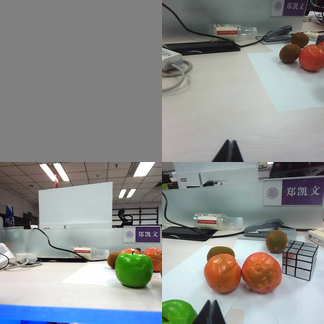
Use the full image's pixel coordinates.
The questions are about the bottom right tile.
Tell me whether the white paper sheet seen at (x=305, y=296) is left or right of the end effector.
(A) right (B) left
(A) right
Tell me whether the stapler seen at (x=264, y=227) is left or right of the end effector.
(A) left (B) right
(B) right
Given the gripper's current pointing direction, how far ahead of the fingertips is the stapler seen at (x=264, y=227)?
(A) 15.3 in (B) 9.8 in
(A) 15.3 in
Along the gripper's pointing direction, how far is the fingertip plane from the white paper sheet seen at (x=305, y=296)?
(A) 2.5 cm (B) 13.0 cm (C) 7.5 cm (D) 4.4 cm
(B) 13.0 cm
